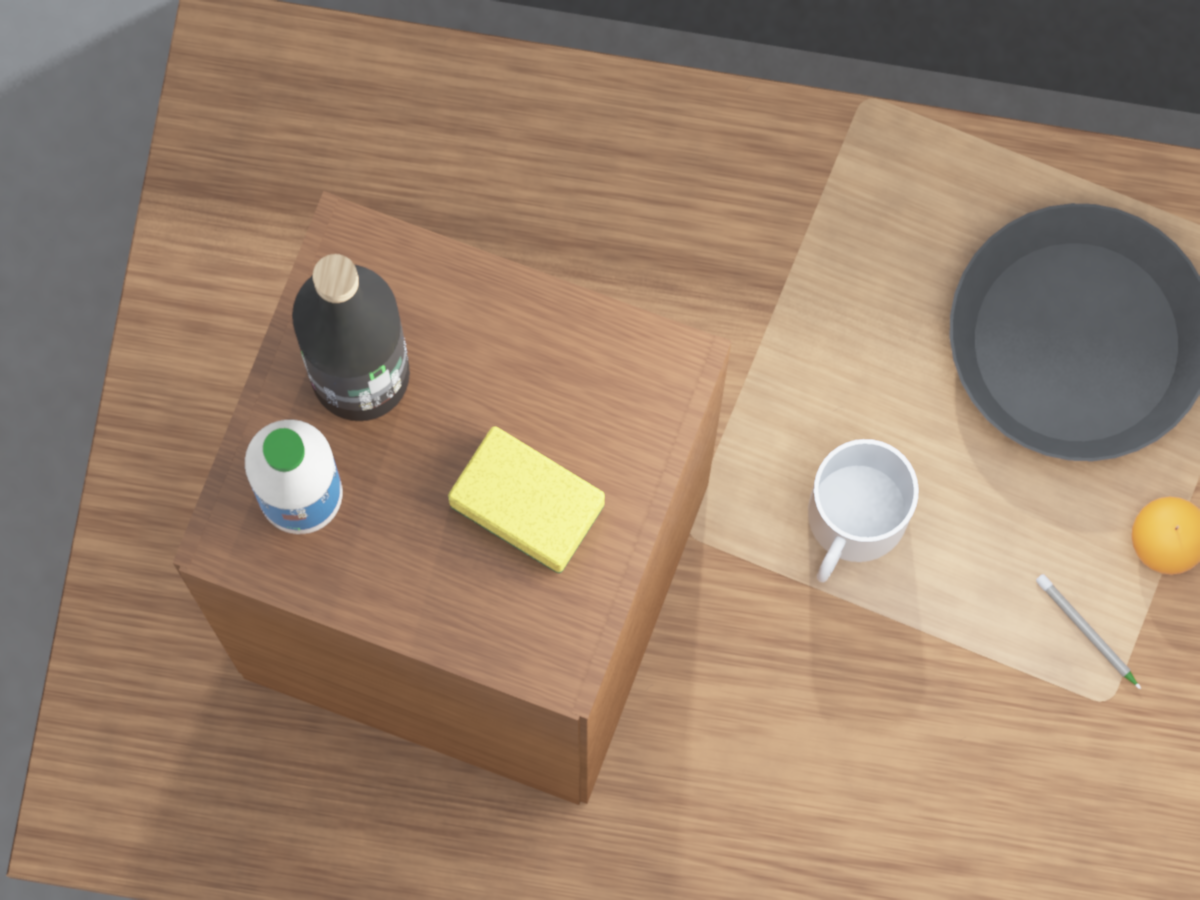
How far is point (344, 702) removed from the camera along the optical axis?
10.991 ft

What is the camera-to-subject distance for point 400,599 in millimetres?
2906

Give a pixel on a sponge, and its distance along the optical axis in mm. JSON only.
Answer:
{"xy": [526, 500], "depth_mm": 2882}

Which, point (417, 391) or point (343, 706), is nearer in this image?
point (417, 391)

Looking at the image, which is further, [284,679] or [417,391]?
[284,679]

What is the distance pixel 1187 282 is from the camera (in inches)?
138.15

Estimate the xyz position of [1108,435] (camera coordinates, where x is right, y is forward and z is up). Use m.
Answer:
(0.462, 3.510, 0.013)

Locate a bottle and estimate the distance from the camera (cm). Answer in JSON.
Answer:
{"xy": [351, 339], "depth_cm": 272.6}

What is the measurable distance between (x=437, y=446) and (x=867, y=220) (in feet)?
2.478

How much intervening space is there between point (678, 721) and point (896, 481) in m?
0.293

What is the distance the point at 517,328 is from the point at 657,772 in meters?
0.641

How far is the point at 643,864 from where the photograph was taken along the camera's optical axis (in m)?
3.435

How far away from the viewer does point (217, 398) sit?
3.519 m

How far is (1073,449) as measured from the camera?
3486mm

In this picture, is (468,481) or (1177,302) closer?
(468,481)

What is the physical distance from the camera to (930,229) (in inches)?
139.87

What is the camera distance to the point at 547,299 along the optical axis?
2953 millimetres

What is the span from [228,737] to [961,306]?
767mm

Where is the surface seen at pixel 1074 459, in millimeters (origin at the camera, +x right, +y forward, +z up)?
(426, 3464, -9)
